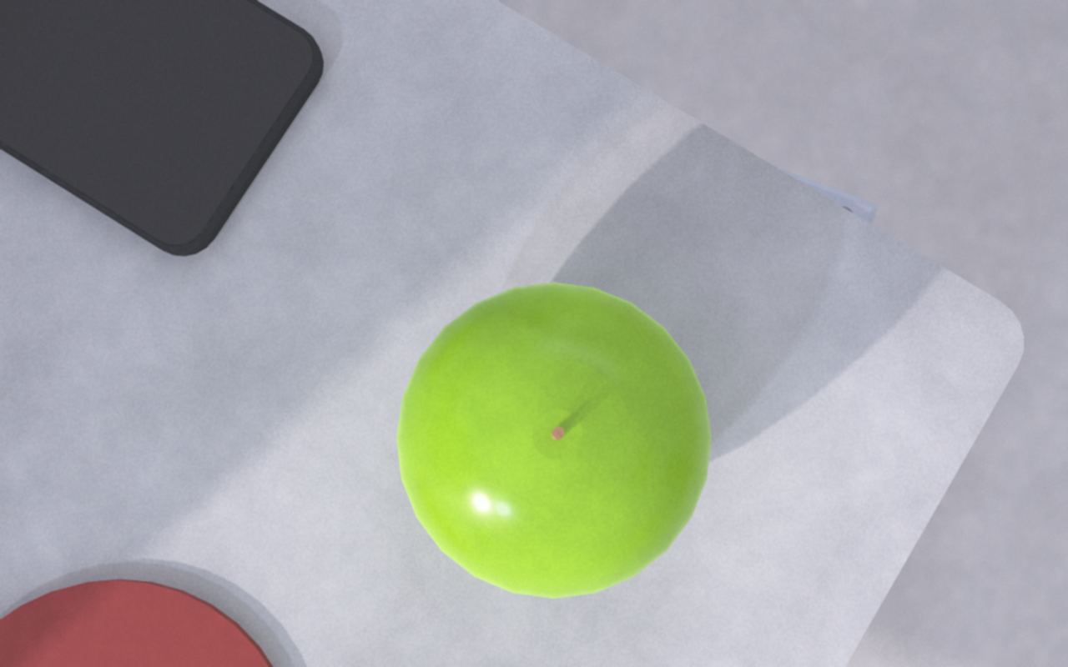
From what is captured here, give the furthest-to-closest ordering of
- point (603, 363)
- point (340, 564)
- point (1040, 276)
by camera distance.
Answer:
1. point (1040, 276)
2. point (340, 564)
3. point (603, 363)

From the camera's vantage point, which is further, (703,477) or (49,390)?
(49,390)

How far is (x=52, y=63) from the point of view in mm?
326

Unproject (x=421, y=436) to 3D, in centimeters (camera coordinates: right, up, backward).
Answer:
(-2.5, -2.3, -26.5)

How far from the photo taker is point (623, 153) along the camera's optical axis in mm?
332

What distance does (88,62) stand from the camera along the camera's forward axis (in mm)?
326

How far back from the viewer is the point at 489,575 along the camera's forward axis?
270 mm

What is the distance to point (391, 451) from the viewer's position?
1.057 feet

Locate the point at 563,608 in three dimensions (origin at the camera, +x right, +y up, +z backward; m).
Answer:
(0.008, -0.074, -0.318)

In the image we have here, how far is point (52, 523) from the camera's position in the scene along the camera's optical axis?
0.320m

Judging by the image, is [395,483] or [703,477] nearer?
[703,477]

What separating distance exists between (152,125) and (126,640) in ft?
0.458

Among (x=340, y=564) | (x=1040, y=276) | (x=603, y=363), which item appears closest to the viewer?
(x=603, y=363)

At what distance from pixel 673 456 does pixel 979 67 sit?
846 millimetres

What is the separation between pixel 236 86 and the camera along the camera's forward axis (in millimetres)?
325

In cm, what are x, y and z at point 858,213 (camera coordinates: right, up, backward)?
(9.2, 3.4, -33.3)

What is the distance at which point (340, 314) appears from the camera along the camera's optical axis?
0.326 meters

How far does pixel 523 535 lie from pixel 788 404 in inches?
4.03

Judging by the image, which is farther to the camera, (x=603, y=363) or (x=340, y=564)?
(x=340, y=564)

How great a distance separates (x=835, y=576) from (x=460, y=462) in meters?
0.122

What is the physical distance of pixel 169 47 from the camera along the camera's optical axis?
1.071 ft

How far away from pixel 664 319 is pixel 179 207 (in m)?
0.137

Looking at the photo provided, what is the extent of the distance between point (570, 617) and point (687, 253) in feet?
0.346
